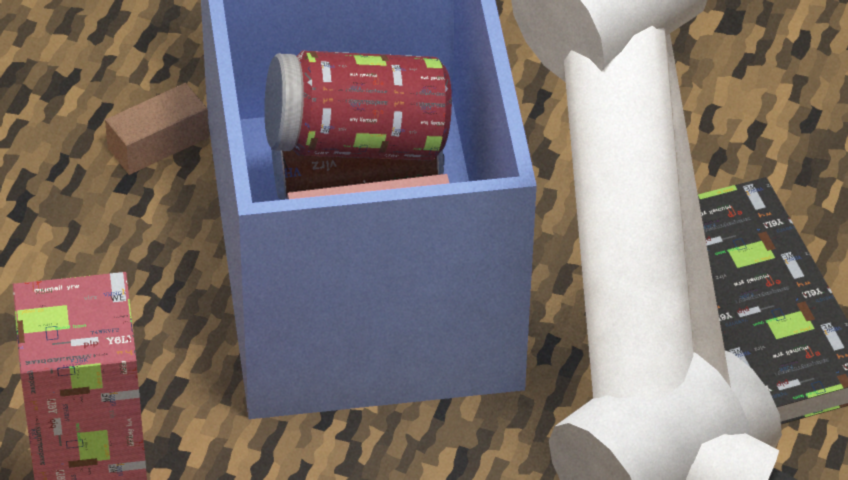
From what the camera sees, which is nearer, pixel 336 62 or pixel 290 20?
pixel 336 62

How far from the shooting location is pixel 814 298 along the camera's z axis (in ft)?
7.68

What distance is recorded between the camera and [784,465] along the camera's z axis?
2.27 metres

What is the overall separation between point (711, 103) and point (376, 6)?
0.933 feet

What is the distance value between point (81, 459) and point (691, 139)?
60.4 centimetres

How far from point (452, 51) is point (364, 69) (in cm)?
20.6

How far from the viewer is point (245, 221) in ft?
6.99

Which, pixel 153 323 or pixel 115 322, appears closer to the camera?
pixel 115 322

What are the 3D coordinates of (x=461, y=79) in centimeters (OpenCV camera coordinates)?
(2.8, -12.1, 242.1)

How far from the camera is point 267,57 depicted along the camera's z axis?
2431 mm

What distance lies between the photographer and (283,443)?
7.468ft

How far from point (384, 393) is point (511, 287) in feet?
0.45

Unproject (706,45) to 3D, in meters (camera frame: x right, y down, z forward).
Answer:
(0.224, -0.154, 2.541)

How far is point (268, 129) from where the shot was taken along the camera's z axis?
2288 mm

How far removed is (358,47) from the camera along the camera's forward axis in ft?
8.00

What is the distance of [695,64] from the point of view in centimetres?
252.7

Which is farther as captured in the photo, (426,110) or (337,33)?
(337,33)
